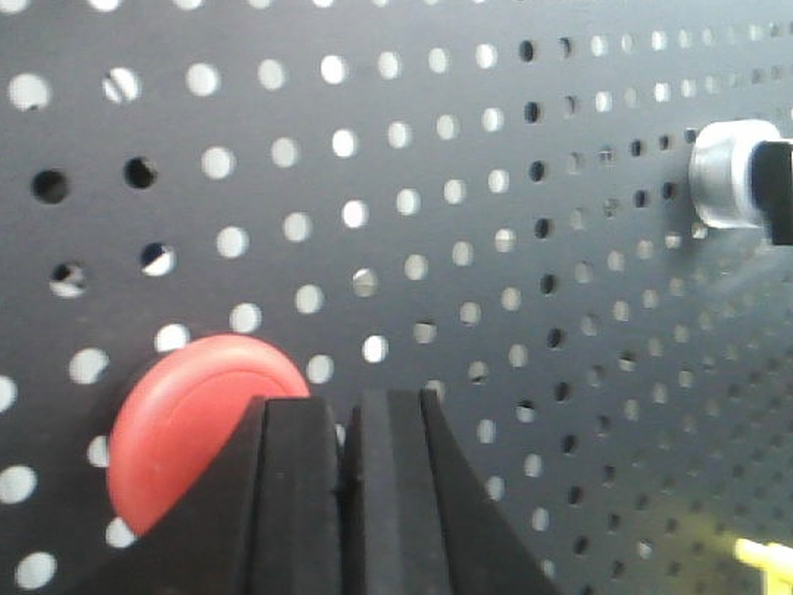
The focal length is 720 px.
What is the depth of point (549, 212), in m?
0.204
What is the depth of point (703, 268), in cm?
25.7
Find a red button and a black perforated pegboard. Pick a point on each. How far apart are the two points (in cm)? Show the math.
Red button: pixel (183, 411), depth ~ 12.5 cm
Black perforated pegboard: pixel (408, 149), depth ~ 17.2 cm
Gap across the image ~ 6.8 cm
Depth gap = 17.2 - 12.5 = 4.7 cm
Straight-line distance = sqrt(gap across the image**2 + depth gap**2) = sqrt(6.8**2 + 4.7**2) = 8.3 cm
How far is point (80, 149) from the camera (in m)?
0.129
